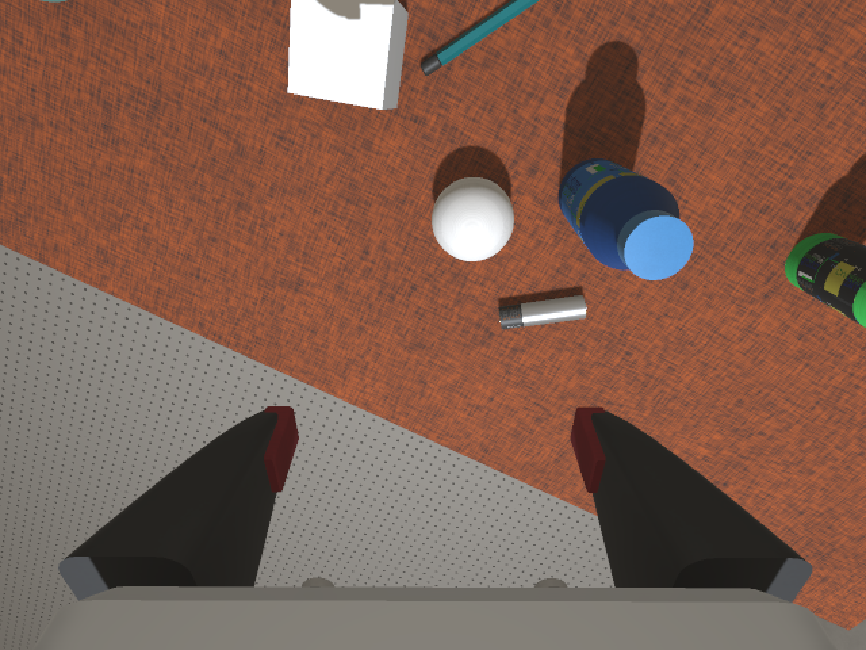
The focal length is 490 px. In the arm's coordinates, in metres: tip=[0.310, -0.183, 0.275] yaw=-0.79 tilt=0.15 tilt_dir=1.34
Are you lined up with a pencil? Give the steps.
Pencil: pixel (475, 34)
Going straight down, the gripper lands at: (461, 231)
Offset right in the picture ≈ 0.005 m
Offset up in the picture ≈ 0.115 m
Picture right, in the arm's axes = (cos(yaw), sin(yaw)) = (cos(-0.79), sin(-0.79)) = (0.704, -0.710)
Picture up, in the arm's axes = (-sin(yaw), cos(yaw)) = (0.710, 0.704)
Move = offset right × picture right + offset up × picture up = 0.005 × (0.704, -0.710) + 0.115 × (0.710, 0.704) = (0.085, 0.077) m
Goal = tip + move = (0.310, -0.183) + (0.085, 0.077) = (0.395, -0.106) m
Distance to move = √(0.085² + 0.077²) = 0.115 m
Lined up (within 0.02 m)? 0.115 ≥ 0.02, so no
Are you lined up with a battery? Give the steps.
Battery: pixel (543, 312)
Going straight down, the gripper lands at: (461, 231)
Offset right in the picture ≈ 0.063 m
Offset up in the picture ≈ -0.070 m
Picture right, in the arm's axes = (cos(yaw), sin(yaw)) = (cos(-0.79), sin(-0.79)) = (0.704, -0.710)
Picture up, in the arm's axes = (-sin(yaw), cos(yaw)) = (0.710, 0.704)
Move = offset right × picture right + offset up × picture up = 0.063 × (0.704, -0.710) + (-0.070) × (0.710, 0.704) = (-0.005, -0.094) m
Goal = tip + move = (0.310, -0.183) + (-0.005, -0.094) = (0.305, -0.277) m
Distance to move = √((-0.005)² + (-0.094)²) = 0.094 m
Lined up (within 0.02 m)? 0.094 ≥ 0.02, so no
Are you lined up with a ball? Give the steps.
Ball: pixel (472, 218)
Going straight down, the gripper lands at: (461, 231)
Offset right in the picture ≈ 0.007 m
Offset up in the picture ≈ 0.009 m
Picture right, in the arm's axes = (cos(yaw), sin(yaw)) = (cos(-0.79), sin(-0.79)) = (0.704, -0.710)
Picture up, in the arm's axes = (-sin(yaw), cos(yaw)) = (0.710, 0.704)
Move = offset right × picture right + offset up × picture up = 0.007 × (0.704, -0.710) + 0.009 × (0.710, 0.704) = (0.011, 0.001) m
Goal = tip + move = (0.310, -0.183) + (0.011, 0.001) = (0.321, -0.182) m
Distance to move = √(0.011² + 0.001²) = 0.011 m
Lined up (within 0.02 m)? 0.011 < 0.02, so yes
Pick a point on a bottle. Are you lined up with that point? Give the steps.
Bottle: pixel (625, 218)
Going straight down, the gripper lands at: (461, 231)
Offset right in the picture ≈ 0.081 m
Offset up in the picture ≈ 0.025 m
Picture right, in the arm's axes = (cos(yaw), sin(yaw)) = (cos(-0.79), sin(-0.79)) = (0.704, -0.710)
Picture up, in the arm's axes = (-sin(yaw), cos(yaw)) = (0.710, 0.704)
Move = offset right × picture right + offset up × picture up = 0.081 × (0.704, -0.710) + 0.025 × (0.710, 0.704) = (0.075, -0.040) m
Goal = tip + move = (0.310, -0.183) + (0.075, -0.040) = (0.385, -0.223) m
Distance to move = √(0.075² + (-0.040)²) = 0.085 m
Lined up (within 0.02 m)? 0.085 ≥ 0.02, so no
